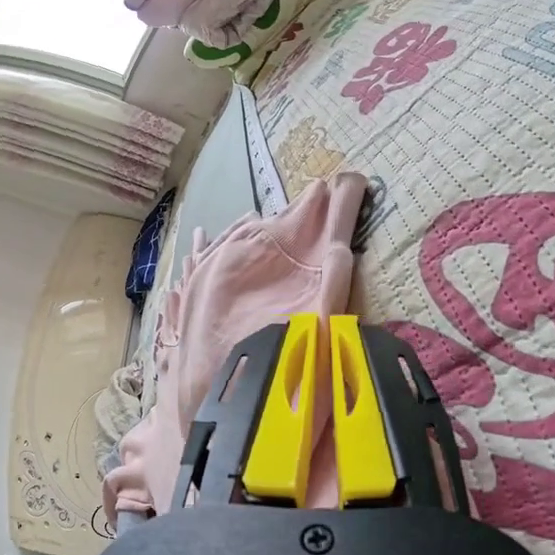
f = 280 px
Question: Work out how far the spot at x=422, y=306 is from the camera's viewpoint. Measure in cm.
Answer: Maybe 15.2 centimeters.

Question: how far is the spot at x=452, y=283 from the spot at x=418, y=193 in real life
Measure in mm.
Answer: It's about 73 millimeters.

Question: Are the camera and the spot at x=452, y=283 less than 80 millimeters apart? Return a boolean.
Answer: False

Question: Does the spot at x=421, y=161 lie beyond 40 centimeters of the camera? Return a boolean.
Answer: False

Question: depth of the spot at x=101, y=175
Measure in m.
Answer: Its depth is about 1.590 meters.

